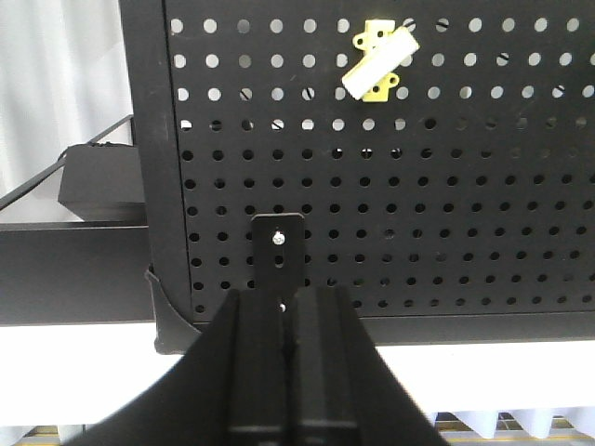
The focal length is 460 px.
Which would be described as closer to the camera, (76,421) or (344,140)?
(344,140)

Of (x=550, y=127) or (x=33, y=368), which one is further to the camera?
(x=33, y=368)

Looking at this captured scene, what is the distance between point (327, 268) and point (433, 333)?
0.273 ft

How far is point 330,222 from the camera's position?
0.258 metres

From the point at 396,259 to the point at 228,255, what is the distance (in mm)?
98

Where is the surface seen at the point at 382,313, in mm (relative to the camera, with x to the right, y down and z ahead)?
(59, 68, 282)

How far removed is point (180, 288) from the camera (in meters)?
0.270

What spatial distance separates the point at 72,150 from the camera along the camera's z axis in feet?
1.027

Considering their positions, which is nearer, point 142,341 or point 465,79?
point 465,79

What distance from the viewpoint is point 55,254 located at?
0.959ft

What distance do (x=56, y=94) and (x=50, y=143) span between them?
0.109 metres

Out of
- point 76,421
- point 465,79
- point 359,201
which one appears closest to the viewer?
point 465,79

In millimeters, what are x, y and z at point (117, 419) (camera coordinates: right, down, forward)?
(-23, 30, 63)

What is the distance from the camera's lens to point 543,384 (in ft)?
0.914

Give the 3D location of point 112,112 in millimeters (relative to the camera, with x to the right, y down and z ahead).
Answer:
(-368, -191, 975)

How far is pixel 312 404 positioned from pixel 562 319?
27.9cm

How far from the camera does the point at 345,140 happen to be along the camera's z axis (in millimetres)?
241

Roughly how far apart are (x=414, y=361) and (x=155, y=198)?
7.26 inches

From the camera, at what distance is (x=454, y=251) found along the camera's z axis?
0.878 ft

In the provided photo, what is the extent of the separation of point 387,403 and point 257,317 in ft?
0.109

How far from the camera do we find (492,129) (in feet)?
0.790

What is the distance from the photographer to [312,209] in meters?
0.255

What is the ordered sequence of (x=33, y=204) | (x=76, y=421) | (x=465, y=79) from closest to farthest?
(x=465, y=79) → (x=76, y=421) → (x=33, y=204)
